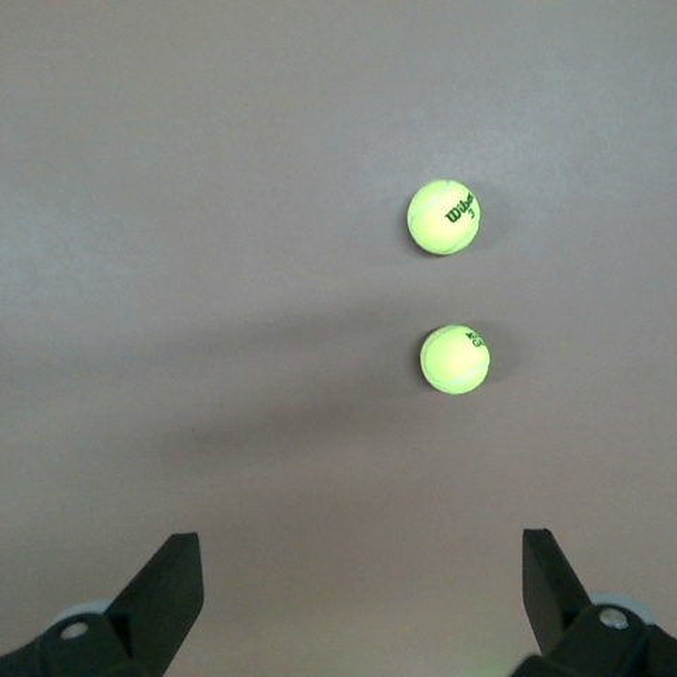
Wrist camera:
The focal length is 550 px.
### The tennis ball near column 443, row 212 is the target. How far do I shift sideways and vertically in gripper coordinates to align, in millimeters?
54 mm to the right; 136 mm up.

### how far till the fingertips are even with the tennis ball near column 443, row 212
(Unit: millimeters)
~339 mm.

